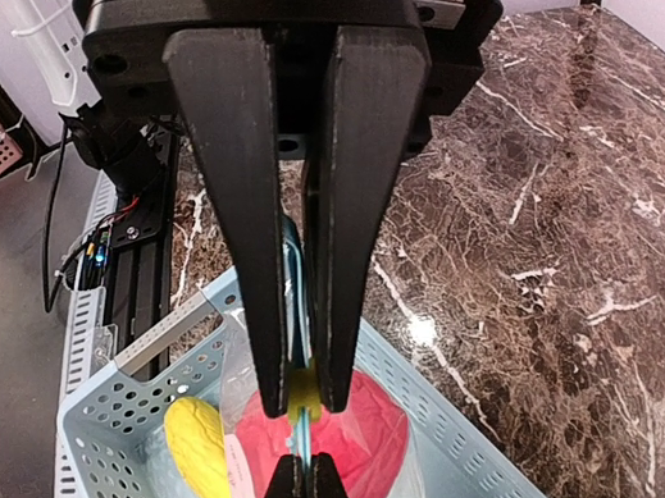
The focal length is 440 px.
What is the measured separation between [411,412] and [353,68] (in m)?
0.243

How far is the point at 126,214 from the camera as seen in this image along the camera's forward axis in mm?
467

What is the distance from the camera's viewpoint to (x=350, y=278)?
85 millimetres

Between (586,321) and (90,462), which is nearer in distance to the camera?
(90,462)

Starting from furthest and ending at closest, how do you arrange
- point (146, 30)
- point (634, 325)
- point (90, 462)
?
1. point (634, 325)
2. point (90, 462)
3. point (146, 30)

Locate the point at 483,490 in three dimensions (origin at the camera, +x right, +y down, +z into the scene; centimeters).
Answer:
(9.7, 15.1, 23.7)

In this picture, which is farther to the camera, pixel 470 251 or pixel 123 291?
pixel 123 291

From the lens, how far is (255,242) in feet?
0.258

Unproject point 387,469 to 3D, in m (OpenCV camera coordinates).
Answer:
(0.019, 0.074, 0.134)

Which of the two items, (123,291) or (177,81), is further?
(123,291)

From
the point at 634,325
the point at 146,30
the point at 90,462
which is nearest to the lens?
the point at 146,30

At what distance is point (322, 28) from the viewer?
0.255ft

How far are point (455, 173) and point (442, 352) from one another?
18.4cm

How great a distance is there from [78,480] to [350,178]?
10.47 inches

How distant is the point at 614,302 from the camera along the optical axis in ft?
0.990

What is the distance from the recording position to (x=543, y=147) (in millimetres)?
410

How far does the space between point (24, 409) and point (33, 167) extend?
44.7cm

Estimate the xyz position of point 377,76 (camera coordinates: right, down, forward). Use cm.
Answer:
(0.9, -3.2, 7.7)

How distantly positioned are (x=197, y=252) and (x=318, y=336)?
1.165 ft

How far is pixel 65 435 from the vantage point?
9.38 inches

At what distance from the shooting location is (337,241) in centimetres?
8.3

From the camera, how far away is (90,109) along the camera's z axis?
0.366 metres

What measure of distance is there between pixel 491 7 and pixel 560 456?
11.02 inches
